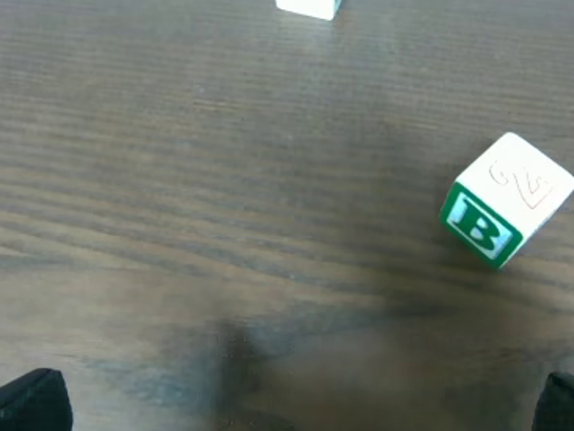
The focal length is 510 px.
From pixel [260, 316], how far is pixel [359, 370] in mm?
39
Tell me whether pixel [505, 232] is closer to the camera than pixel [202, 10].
Yes
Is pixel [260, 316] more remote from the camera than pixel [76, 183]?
No
